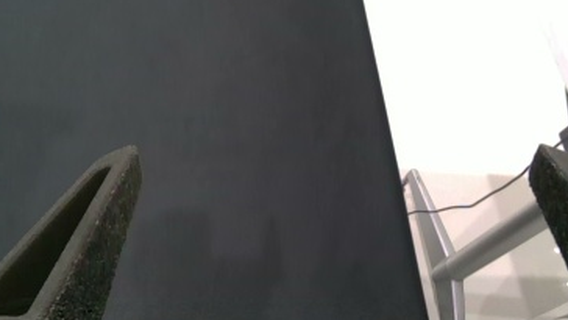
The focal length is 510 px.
Q: From this vantage point, how far off is the surface at 267,219? Round it.
A: Approximately 49 centimetres
Q: Let me know the depth of the surface at 473,317. Round it.
A: Approximately 131 centimetres
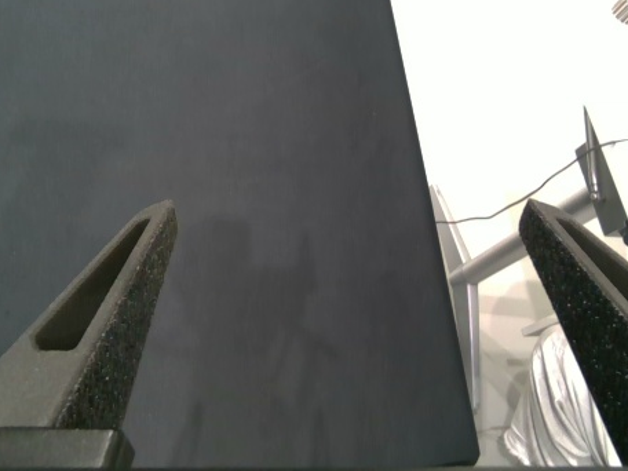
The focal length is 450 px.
Q: From this vantage point, how far off is the surface at 588,353? Round it.
A: Approximately 9 centimetres
Q: Let me know the depth of the surface at 317,88. Round it.
A: Approximately 54 centimetres
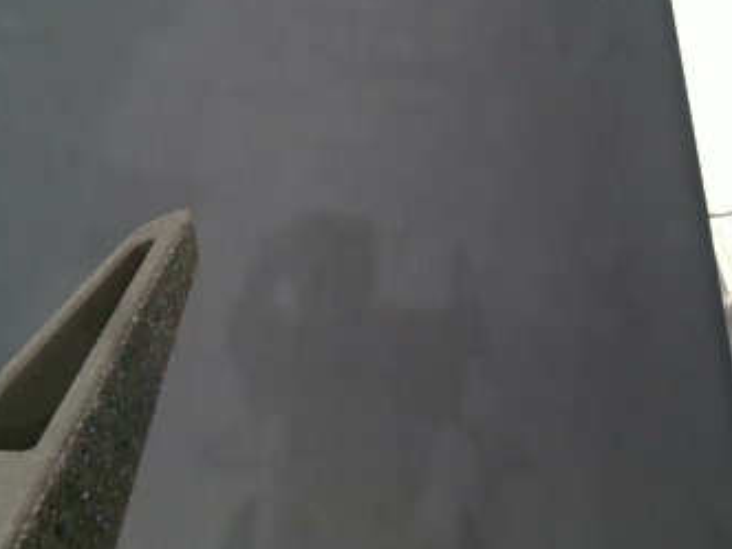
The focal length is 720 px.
Q: From this vantage point, how far off is the surface at 259,71? Round it.
A: Approximately 43 centimetres
Q: Let me know the depth of the surface at 378,446. Round it.
A: Approximately 36 centimetres
